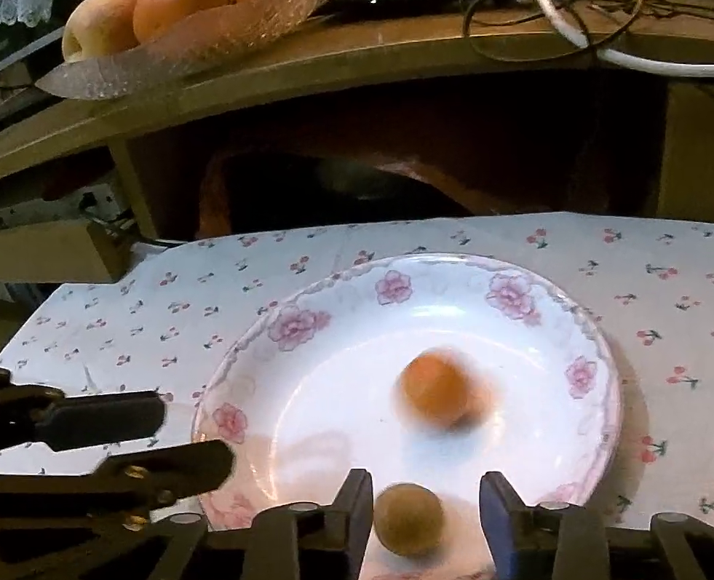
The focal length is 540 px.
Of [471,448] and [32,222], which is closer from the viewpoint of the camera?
[471,448]

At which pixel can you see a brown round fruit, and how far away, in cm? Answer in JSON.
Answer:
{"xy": [410, 521], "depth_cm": 17.5}

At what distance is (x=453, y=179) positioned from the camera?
0.39m

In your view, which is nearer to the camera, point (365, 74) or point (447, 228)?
point (365, 74)

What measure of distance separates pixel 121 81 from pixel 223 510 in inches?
11.71

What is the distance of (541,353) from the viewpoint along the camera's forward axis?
0.23 metres

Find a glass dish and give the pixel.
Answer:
[220,37]

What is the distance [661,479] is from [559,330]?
3.18 inches

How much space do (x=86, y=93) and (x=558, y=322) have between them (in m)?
0.36

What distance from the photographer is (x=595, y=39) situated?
0.848 feet

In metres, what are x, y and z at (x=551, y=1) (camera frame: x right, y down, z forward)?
(0.111, -0.181, 0.282)

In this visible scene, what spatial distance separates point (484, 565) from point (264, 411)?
13.5 cm

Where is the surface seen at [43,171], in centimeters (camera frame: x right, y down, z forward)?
(-34.8, -13.8, 51.4)

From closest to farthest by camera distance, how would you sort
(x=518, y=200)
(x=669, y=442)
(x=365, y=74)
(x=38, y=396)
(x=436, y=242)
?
(x=38, y=396), (x=669, y=442), (x=365, y=74), (x=436, y=242), (x=518, y=200)

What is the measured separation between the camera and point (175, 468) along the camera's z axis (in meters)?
0.16

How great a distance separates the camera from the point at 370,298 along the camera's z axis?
0.945 ft

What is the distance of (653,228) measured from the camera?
1.003ft

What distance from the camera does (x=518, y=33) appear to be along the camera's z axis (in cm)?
27.5

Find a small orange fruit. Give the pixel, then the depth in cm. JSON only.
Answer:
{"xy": [439, 388], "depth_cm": 22.0}

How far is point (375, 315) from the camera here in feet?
0.94
